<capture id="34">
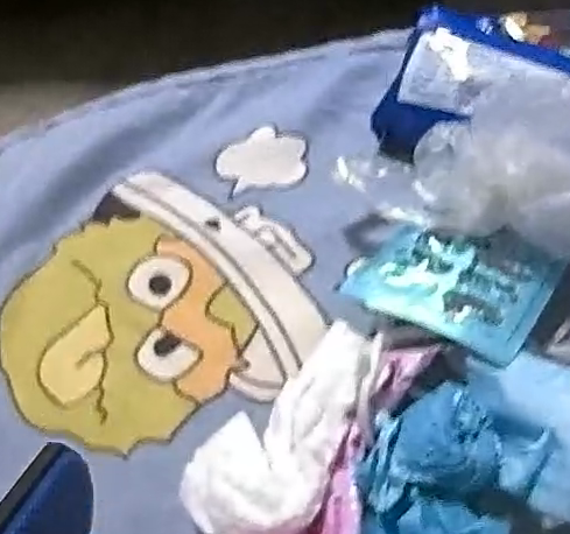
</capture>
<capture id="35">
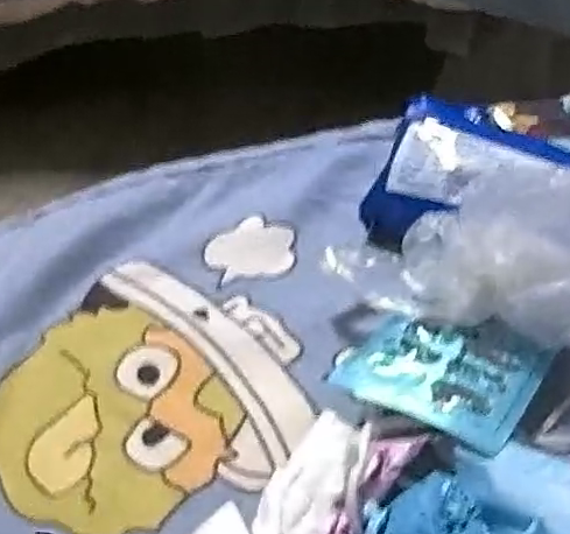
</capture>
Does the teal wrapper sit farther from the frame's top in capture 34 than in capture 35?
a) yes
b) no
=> b
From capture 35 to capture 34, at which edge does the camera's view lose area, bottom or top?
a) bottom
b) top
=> b
